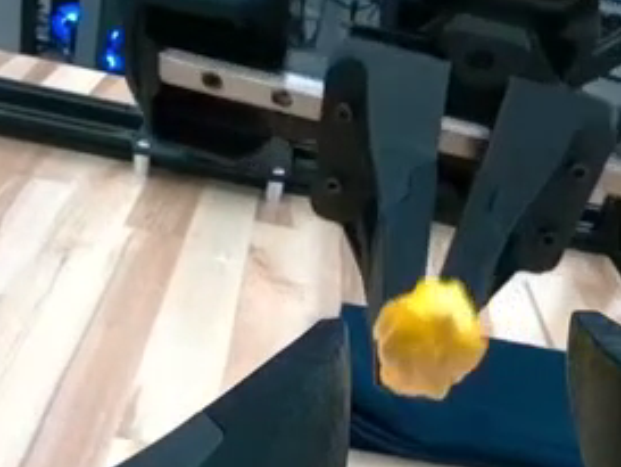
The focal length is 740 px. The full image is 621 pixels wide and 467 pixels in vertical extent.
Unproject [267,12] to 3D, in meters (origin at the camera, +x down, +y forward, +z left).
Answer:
(-0.056, 0.188, 0.010)

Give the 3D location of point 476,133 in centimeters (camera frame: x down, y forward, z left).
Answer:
(-2.7, 19.6, -4.5)

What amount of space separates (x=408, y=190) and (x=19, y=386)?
28.4 cm

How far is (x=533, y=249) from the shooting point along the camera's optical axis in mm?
188

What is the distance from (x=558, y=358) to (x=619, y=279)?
0.648 feet

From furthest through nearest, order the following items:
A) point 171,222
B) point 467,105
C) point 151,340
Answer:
point 171,222, point 151,340, point 467,105

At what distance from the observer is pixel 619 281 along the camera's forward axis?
631mm

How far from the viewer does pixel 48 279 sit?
18.40 inches

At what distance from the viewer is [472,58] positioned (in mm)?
194

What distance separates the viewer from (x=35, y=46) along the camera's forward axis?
8.194 ft

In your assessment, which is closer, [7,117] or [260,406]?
[260,406]

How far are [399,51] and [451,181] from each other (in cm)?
4.0

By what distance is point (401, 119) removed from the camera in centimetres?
17.9

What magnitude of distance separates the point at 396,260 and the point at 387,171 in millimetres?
22

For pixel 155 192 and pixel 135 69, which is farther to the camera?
pixel 155 192

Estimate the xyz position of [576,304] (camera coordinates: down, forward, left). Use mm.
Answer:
(57, 577, -216)

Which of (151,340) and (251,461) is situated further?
(151,340)

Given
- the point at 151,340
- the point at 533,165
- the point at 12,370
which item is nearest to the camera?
the point at 533,165

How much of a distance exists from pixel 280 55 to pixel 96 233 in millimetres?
353

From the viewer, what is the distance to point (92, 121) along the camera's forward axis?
63.5 centimetres

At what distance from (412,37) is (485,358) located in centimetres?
31.1

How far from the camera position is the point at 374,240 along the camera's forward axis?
18.5 centimetres

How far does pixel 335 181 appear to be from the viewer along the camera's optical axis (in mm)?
202
